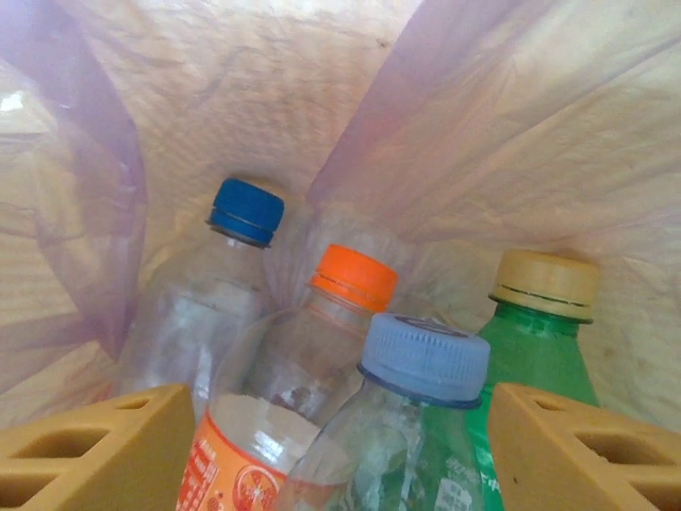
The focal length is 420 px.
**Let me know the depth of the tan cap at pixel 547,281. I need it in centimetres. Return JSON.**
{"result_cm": 13}

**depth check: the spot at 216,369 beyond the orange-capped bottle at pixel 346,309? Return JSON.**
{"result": true}

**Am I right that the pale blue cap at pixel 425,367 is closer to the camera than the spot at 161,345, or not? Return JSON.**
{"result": true}

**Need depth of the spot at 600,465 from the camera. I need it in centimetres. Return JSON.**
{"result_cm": 6}

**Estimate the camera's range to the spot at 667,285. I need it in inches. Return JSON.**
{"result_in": 5}

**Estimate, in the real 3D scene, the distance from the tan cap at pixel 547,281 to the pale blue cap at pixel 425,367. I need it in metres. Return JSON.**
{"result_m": 0.06}

